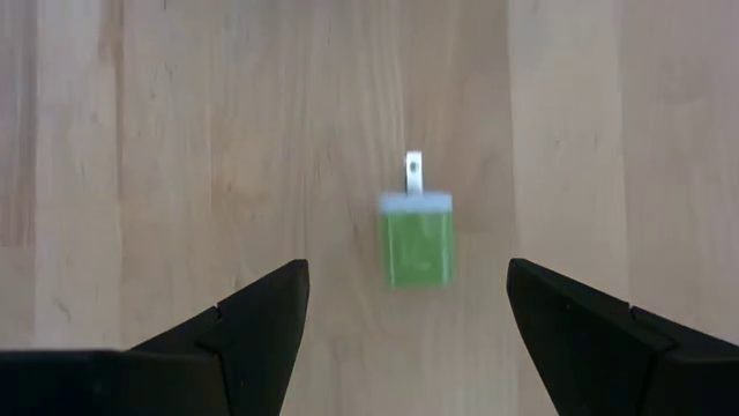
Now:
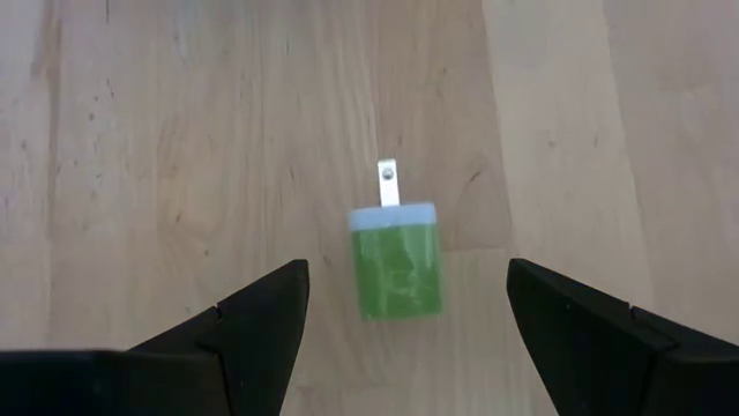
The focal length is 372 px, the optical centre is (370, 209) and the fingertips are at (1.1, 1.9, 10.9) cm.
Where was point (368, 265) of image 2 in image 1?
[392, 242]
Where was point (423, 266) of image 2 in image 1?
[437, 247]
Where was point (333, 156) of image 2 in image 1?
[365, 142]
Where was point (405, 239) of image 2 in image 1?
[425, 224]
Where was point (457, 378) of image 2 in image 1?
[458, 341]
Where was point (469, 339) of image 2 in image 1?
[470, 306]
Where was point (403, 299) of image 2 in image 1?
[418, 272]
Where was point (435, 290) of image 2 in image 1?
[446, 266]
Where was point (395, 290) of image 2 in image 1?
[412, 264]
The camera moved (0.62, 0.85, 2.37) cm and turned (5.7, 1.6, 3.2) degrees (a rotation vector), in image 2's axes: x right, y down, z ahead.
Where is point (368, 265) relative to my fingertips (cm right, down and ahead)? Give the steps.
Match in image 1: (392, 242)
Lens distortion: small, but the point shifts too little to triangulate reliably
Estimated depth ≈ 11.8 cm
Right of the camera = (x - centre x) × depth / focal length = (368 - 370) × 11.8 / 372 = -0.1 cm
Down from the camera = (y - centre y) × depth / focal length = (265 - 209) × 11.8 / 372 = 1.8 cm
Offset = (right, down, depth) - fingertips = (-0.1, 1.8, 11.8) - (1.1, 1.9, 10.9) = (-1.2, -0.1, 0.9) cm
Would closing now pinch that exact spot? maybe
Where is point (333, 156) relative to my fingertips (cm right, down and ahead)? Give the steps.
Match in image 1: (365, 142)
Lens distortion: small
With the camera's turn undone = (365, 142) rotated by (-5.7, -1.6, -3.2) degrees = (352, 180)
Disparity in y = 180 - 156 = 24 px
Pixels from centre = 180 - 209 = -29 px
Depth = (focal length × move down - pixels from centre × move ahead) / disparity = (372 × 0.85 - (-29) × 2.37) / 24 = (316.2 - (-68.73)) / 24 = 384.93 / 24 = 16.0 cm
Right of the camera = (x - centre x) × depth / focal length = (333 - 370) × 16.0 / 372 = -1.6 cm
Down from the camera = (y - centre y) × depth / focal length = (156 - 209) × 16.0 / 372 = -2.3 cm
Offset = (right, down, depth) - fingertips = (-1.6, -2.3, 16.0) - (1.1, 1.9, 10.9) = (-2.7, -4.2, 5.1) cm
Would closing now pinch that exact spot? no
